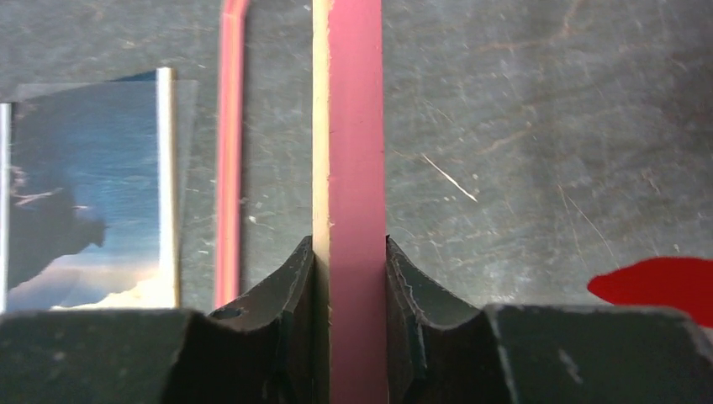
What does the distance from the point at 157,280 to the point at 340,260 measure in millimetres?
407

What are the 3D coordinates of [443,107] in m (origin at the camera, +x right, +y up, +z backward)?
(0.089, 0.096, -0.364)

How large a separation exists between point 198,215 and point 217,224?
3.0 cm

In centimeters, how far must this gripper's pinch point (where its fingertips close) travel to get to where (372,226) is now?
3.8

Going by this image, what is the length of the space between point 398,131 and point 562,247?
0.617 feet

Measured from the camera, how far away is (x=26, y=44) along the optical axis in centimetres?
53.1

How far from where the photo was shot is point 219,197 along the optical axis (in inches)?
16.69

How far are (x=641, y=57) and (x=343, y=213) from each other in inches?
14.11

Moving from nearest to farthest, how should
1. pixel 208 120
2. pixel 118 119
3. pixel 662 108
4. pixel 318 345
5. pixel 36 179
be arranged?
1. pixel 318 345
2. pixel 662 108
3. pixel 208 120
4. pixel 118 119
5. pixel 36 179

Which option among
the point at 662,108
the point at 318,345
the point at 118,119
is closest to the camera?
the point at 318,345

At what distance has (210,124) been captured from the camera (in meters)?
0.436

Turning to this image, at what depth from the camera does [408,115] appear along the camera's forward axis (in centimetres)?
37.3

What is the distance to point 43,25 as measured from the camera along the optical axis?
0.524 metres

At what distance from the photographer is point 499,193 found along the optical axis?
344 mm

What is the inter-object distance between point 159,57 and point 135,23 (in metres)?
0.067

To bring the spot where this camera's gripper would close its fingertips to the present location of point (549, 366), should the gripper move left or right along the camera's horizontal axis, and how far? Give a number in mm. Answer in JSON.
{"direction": "right", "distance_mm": 18}

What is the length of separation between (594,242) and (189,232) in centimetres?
42.5

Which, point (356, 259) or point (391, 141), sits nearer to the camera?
point (356, 259)

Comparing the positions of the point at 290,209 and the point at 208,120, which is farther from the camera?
the point at 208,120

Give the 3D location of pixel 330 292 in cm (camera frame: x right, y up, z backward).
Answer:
(-0.7, -2.7, -10.8)

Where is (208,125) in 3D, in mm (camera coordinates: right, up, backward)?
(-175, 93, -436)

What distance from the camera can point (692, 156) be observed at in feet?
1.003

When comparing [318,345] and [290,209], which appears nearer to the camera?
[318,345]

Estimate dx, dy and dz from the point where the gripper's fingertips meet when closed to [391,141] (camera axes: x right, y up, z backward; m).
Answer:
(0.039, 0.080, -0.226)

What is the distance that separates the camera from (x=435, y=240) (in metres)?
0.357

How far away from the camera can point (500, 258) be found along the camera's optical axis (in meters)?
0.340

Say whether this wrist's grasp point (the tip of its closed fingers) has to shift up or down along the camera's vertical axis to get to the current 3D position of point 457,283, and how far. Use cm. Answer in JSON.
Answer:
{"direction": "down", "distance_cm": 6.0}
